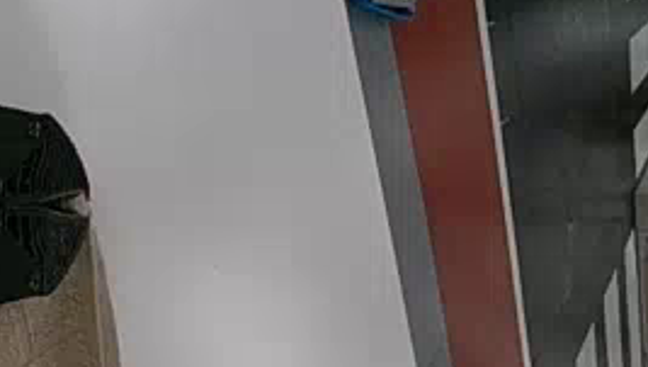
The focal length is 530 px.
**Which lies at a shorter distance from the camera: the spot at pixel <442, 295> or the spot at pixel <532, 178>?**
the spot at pixel <442, 295>

**From the camera's point of view, is the spot at pixel <644, 193> or the spot at pixel <285, 261> farther away?**
the spot at pixel <644, 193>

**400 cm: is the spot at pixel <474, 205> farther than that from the camera? Reply YES or NO.**
NO

**900 cm — is the spot at pixel <600, 64> closer than that to the camera? Reply YES or NO.**
YES

